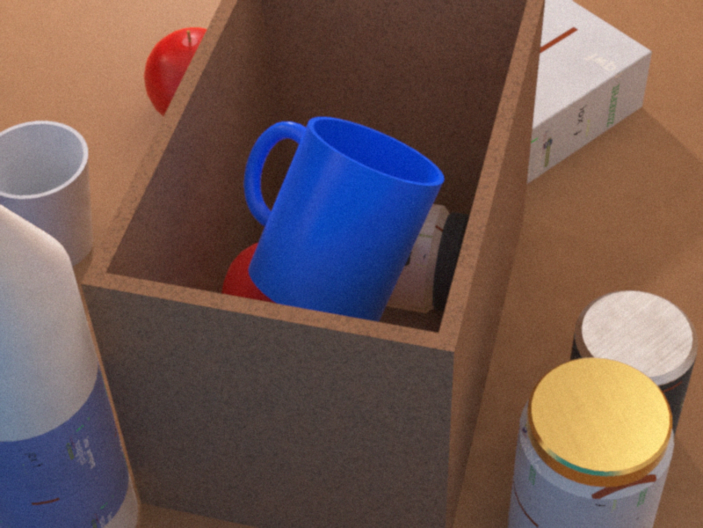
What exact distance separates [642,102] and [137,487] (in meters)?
0.524

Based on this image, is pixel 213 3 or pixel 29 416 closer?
pixel 29 416

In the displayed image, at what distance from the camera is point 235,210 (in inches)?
37.42

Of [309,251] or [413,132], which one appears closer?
[309,251]

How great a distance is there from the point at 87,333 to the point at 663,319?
13.62 inches

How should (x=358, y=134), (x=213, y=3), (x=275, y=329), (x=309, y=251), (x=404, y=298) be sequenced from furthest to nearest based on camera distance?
(x=213, y=3)
(x=404, y=298)
(x=358, y=134)
(x=309, y=251)
(x=275, y=329)

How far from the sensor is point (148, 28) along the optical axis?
1.199m

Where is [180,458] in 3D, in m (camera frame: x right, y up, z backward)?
(-0.104, -0.118, -0.828)

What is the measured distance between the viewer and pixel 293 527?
857 mm

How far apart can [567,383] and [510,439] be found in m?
0.144

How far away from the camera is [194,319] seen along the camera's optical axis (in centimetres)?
71.5

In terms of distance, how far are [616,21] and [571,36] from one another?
121mm

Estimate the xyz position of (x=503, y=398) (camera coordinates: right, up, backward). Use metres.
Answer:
(0.104, -0.091, -0.929)

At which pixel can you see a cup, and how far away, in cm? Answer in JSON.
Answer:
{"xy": [43, 170], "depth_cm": 101.6}

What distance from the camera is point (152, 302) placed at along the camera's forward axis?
0.714 m

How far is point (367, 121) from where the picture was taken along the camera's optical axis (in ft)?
3.232

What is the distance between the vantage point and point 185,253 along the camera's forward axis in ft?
2.801

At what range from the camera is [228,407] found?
0.772 metres
